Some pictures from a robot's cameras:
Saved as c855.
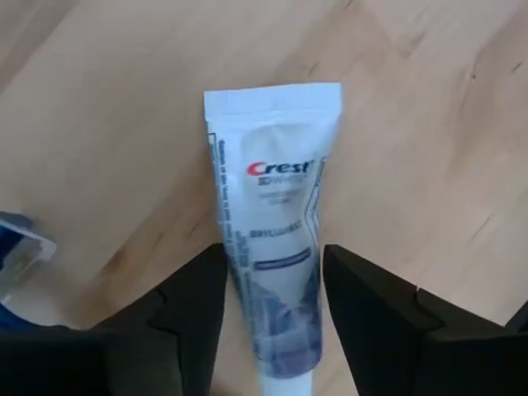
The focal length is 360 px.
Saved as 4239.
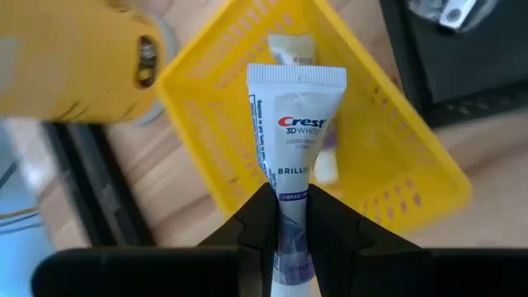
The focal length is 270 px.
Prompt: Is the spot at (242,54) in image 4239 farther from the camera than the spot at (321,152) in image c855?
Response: Yes.

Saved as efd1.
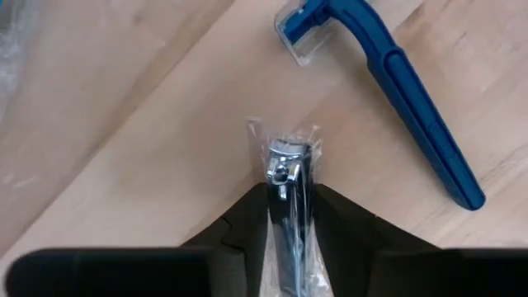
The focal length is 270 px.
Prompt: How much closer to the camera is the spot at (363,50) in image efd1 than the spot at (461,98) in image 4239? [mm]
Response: 56 mm.

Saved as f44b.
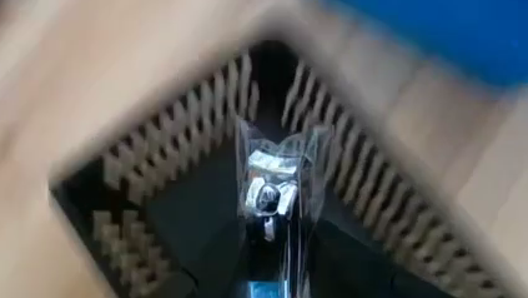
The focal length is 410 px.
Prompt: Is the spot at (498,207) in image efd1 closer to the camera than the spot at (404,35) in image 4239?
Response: Yes.

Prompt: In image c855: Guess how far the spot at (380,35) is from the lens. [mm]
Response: 105 mm.

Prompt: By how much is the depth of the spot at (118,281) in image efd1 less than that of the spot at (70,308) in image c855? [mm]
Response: 63 mm.

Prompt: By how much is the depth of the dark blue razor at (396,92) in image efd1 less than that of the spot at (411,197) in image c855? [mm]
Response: 36 mm.

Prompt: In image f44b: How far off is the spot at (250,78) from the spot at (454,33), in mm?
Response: 93 mm.

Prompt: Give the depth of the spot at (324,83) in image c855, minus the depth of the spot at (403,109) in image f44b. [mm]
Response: -104 mm.

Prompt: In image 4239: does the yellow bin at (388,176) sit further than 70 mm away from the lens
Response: Yes.

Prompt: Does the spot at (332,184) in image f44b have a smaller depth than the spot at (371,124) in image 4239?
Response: No.

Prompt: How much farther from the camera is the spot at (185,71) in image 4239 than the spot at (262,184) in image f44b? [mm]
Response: 74 mm.

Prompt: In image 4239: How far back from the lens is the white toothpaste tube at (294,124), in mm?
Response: 91 mm.

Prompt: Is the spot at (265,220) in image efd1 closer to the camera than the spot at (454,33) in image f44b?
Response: Yes.

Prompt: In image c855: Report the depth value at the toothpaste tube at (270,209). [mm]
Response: 97 mm.

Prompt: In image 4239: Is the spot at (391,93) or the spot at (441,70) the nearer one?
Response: The spot at (391,93).

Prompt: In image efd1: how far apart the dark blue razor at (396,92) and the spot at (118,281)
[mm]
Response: 90 mm.

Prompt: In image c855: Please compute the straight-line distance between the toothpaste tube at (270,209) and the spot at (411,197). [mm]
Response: 55 mm.

